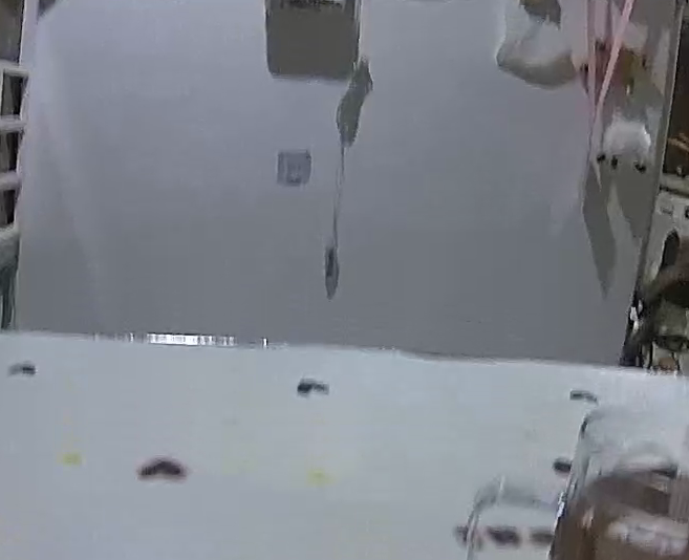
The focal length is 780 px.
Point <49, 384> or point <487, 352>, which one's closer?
Point <49, 384>.
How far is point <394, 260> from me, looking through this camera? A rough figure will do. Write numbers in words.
One hundred thirty-six centimetres.
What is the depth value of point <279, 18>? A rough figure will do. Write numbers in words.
One hundred twenty-five centimetres.
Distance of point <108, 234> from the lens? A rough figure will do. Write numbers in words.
One hundred thirty centimetres.
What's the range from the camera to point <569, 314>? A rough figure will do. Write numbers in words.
One hundred forty-one centimetres.
